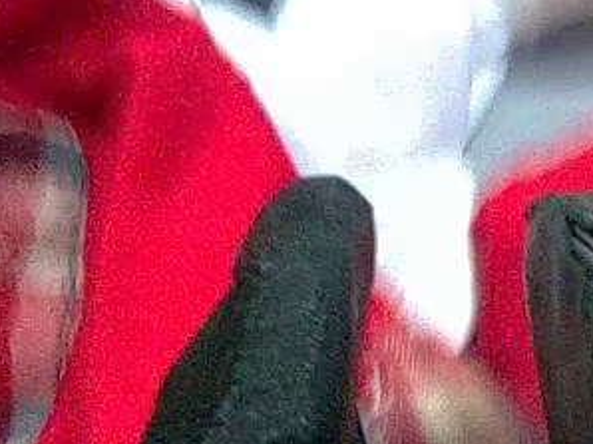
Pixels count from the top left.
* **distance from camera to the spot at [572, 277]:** 8.0 cm
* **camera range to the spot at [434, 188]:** 18.5 cm
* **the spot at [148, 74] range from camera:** 13.7 cm
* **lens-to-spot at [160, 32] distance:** 14.0 cm
